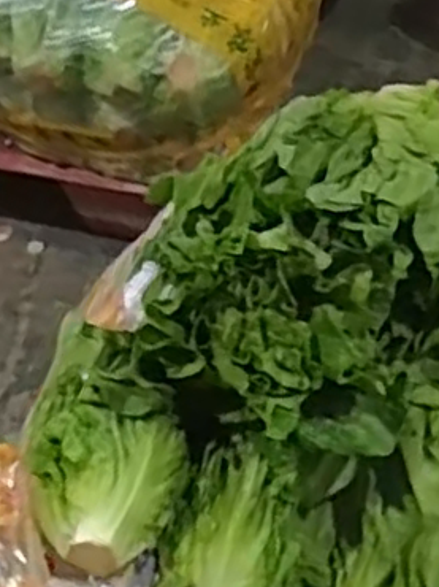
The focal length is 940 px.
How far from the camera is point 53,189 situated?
1251 millimetres

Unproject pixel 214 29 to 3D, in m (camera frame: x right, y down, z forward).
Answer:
(-0.005, -0.269, 0.981)

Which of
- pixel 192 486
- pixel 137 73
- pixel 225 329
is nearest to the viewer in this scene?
pixel 225 329

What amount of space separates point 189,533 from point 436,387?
172 millimetres

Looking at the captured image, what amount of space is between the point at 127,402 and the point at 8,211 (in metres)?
0.803

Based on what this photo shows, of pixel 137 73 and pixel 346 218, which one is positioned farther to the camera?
pixel 137 73

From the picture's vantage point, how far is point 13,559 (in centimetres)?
50.3

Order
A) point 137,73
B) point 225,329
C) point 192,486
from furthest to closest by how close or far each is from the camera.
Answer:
point 137,73, point 192,486, point 225,329

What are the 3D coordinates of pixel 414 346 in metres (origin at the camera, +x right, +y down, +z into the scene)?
(0.119, 0.033, 0.574)

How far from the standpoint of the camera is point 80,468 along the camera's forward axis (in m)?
0.522

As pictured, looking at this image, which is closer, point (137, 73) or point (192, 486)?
point (192, 486)

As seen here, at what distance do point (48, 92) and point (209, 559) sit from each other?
65.5cm

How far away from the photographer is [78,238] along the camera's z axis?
1263 mm

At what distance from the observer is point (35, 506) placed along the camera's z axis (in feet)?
1.717

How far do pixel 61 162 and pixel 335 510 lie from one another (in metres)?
0.663

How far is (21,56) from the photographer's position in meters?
1.015

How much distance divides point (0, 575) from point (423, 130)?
0.352 meters

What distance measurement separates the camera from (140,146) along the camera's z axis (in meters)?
1.072

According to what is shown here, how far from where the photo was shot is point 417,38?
1.605 metres

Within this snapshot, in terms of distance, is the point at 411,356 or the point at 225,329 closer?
the point at 225,329

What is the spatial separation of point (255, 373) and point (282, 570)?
12.4 cm

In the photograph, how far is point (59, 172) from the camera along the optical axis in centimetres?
115.9

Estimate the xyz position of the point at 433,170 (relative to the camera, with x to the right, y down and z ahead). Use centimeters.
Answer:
(12.2, -6.9, 54.5)
